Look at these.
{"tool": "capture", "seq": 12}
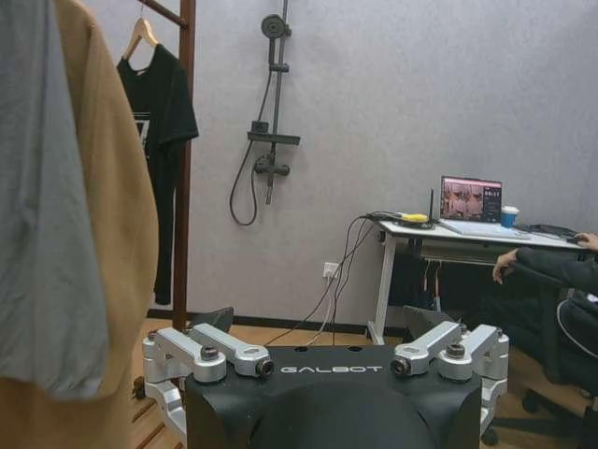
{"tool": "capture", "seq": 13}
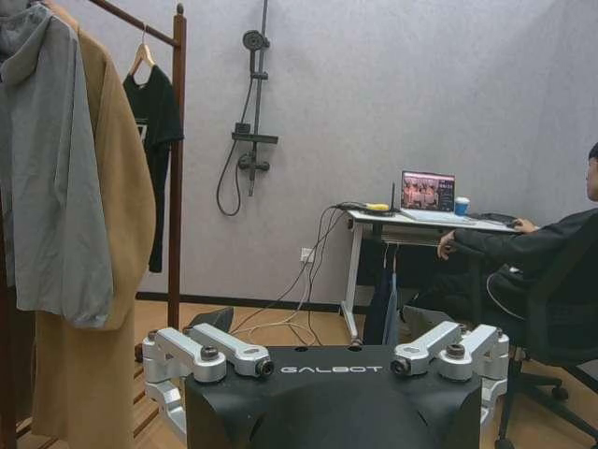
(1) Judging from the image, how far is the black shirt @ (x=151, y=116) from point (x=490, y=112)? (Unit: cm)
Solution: 191 cm.
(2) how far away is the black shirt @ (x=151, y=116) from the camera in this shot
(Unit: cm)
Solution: 104 cm.
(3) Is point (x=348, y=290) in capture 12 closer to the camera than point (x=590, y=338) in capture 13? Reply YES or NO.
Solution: NO.
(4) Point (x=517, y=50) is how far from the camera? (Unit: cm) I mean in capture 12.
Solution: 169 cm.
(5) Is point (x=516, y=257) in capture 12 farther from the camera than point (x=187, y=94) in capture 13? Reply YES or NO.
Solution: NO.
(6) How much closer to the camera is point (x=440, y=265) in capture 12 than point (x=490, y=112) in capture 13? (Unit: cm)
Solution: 58 cm.
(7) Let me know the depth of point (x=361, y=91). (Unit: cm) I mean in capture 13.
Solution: 193 cm.
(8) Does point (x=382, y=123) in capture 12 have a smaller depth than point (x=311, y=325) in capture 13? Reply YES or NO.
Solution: YES.
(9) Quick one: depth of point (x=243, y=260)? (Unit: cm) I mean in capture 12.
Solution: 183 cm.
